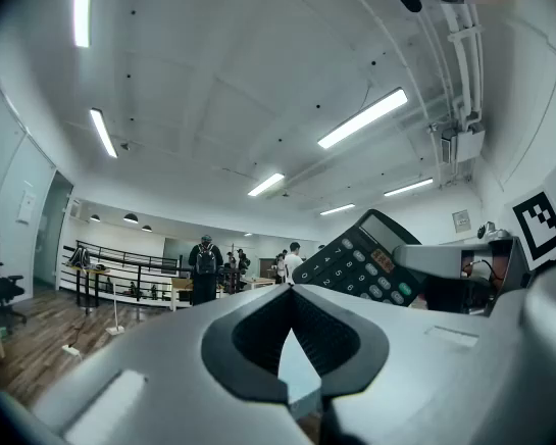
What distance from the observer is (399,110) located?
170.7 cm

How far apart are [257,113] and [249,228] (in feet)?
10.577

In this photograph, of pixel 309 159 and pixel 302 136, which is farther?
pixel 309 159

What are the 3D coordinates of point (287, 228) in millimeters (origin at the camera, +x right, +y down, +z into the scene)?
(331, 208, 5587)

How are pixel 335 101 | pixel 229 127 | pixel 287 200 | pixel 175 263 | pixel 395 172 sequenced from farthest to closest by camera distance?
pixel 175 263 → pixel 287 200 → pixel 395 172 → pixel 229 127 → pixel 335 101

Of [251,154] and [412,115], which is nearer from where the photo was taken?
[412,115]

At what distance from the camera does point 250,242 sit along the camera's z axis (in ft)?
25.759

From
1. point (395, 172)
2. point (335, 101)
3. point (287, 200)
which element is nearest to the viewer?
point (335, 101)

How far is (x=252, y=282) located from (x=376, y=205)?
15.606ft

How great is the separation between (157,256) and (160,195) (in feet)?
17.515

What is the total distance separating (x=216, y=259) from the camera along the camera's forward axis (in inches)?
107.45

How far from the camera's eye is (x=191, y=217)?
3.764m

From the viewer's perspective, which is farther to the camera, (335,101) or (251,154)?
(251,154)

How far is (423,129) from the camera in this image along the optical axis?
1841mm

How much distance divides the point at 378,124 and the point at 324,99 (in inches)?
43.06

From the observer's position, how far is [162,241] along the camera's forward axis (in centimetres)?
708.7

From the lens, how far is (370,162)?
3.056m

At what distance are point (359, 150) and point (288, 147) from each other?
153.7 centimetres

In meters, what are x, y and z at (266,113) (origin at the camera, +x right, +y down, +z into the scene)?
(-0.221, -1.848, 2.267)

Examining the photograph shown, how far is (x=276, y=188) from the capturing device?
4.553 m

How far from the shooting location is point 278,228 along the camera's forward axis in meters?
5.357

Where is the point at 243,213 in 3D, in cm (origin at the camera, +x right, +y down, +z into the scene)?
(-106.4, -25.9, 466.7)

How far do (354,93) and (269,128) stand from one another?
1584 millimetres
